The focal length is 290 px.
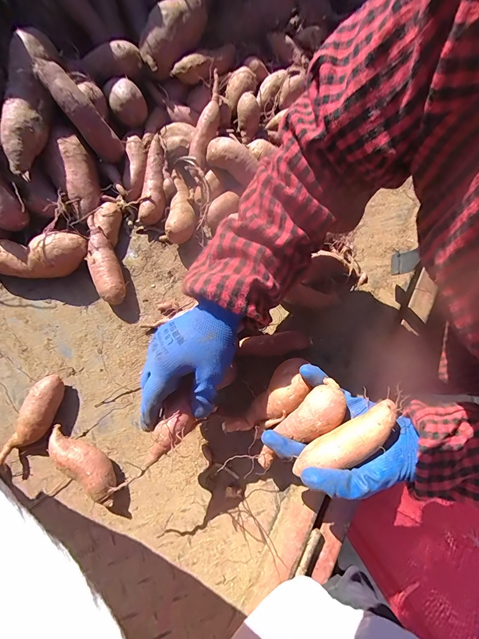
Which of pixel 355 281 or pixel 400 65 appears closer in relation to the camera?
pixel 400 65

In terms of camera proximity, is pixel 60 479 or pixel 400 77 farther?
pixel 60 479

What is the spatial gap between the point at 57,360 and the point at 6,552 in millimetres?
358

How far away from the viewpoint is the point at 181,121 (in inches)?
19.97

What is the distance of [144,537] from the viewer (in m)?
0.362

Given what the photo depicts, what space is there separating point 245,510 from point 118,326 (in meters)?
0.317

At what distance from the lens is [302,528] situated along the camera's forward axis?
0.366 m

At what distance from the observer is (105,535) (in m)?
0.367

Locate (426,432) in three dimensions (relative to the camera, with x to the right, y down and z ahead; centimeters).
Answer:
(17.6, 10.7, 26.4)

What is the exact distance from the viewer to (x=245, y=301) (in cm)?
27.3

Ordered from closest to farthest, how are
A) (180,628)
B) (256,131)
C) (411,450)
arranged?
(411,450) → (180,628) → (256,131)

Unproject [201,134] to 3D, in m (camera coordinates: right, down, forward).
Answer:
(-0.057, -0.278, 0.460)

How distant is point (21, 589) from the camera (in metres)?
0.108

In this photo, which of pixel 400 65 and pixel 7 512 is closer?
pixel 7 512

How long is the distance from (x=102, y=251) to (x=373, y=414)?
413 millimetres

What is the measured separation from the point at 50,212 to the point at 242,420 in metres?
0.415

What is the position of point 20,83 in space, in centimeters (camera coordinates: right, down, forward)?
(-29.4, -31.4, 42.0)

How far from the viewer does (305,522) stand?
36.8cm

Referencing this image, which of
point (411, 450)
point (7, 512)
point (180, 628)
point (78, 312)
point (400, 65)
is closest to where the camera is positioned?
point (7, 512)

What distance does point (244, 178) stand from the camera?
1.497ft

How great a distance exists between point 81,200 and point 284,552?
1.889ft

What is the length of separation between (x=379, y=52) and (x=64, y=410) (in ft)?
1.644

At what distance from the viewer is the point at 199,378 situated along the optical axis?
0.288 meters
